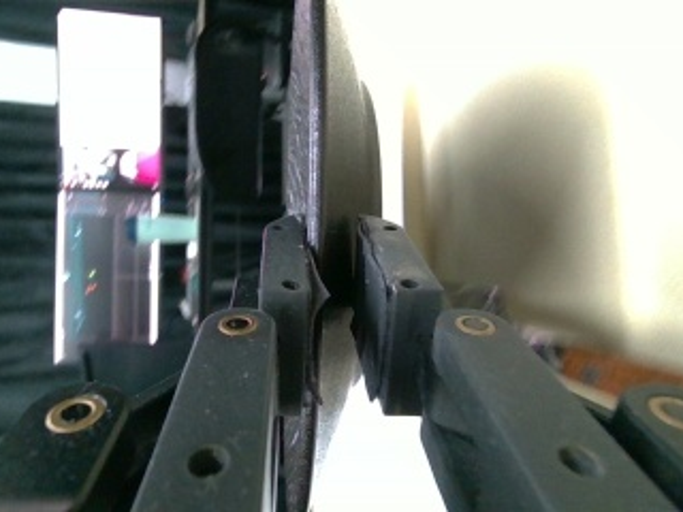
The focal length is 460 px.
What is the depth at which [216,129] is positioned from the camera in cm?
103.7

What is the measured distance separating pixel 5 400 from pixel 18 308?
17.79 inches

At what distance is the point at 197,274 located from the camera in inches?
50.90

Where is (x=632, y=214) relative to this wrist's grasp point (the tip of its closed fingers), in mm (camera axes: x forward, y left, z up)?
(42, -93, 21)

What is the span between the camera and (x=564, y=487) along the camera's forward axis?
47 mm

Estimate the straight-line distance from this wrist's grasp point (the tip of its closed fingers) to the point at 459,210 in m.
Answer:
0.147

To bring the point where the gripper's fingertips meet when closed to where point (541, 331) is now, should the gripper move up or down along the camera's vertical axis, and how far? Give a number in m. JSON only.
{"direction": "down", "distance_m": 0.021}

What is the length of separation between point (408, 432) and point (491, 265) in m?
0.132

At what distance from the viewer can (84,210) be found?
166.9 centimetres

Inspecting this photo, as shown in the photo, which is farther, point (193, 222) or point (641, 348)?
point (193, 222)

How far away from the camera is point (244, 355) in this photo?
65mm

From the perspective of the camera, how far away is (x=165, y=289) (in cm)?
190.2

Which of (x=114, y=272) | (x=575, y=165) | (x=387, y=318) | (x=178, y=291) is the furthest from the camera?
(x=178, y=291)

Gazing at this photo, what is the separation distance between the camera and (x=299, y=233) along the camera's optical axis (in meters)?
0.103

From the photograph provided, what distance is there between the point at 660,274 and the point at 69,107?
183.2 cm

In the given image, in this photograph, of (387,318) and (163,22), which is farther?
(163,22)

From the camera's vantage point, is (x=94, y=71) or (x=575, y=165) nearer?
(x=575, y=165)

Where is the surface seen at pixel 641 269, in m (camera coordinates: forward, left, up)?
(0.153, -0.093, -0.004)

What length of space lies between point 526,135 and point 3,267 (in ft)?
8.521

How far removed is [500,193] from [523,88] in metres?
0.045

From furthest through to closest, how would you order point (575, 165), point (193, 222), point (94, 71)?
1. point (94, 71)
2. point (193, 222)
3. point (575, 165)

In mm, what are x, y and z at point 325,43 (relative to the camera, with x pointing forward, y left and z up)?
(106, 4, 49)

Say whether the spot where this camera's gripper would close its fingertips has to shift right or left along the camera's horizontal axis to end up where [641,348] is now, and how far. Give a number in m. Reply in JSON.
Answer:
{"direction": "right", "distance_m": 0.093}

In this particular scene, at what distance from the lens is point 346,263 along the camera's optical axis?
11.1 centimetres

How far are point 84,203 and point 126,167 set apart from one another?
0.722 ft

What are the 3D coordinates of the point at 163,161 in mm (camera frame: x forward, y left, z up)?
(1686, 670, 357)

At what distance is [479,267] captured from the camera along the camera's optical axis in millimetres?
229
